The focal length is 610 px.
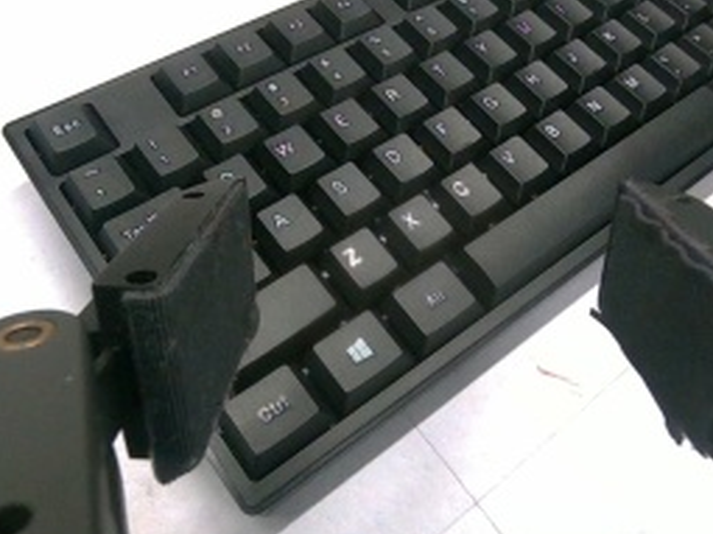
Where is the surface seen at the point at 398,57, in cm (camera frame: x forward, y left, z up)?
(18.9, -1.3, 6.5)

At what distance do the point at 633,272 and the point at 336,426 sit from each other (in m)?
0.074

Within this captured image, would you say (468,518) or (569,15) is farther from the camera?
(569,15)

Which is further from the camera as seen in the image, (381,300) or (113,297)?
(381,300)

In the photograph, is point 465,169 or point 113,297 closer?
point 113,297

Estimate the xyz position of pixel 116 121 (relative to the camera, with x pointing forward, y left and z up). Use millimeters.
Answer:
(174, 67, 41)

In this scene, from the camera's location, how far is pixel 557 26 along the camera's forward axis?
0.205m

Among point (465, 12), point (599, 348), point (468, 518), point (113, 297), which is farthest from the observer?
point (465, 12)

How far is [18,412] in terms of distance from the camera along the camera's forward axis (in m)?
0.065

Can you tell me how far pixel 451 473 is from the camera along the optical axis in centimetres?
14.7

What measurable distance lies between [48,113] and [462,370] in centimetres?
13.3

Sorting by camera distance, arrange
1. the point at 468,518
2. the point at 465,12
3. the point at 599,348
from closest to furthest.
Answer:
the point at 468,518 < the point at 599,348 < the point at 465,12

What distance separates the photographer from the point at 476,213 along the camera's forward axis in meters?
0.163

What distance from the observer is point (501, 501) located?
0.145 meters

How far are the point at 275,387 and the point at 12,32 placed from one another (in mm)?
166

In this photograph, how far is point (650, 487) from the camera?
148 mm

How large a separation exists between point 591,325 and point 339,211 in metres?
0.079

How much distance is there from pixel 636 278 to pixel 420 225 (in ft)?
0.239

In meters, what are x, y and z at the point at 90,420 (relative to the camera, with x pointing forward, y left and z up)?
(0.065, 0.028, -0.016)

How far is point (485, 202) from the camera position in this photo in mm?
165

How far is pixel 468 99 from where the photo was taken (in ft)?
0.603

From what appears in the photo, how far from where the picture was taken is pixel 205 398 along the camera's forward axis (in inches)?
3.49

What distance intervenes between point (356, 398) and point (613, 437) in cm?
7.0
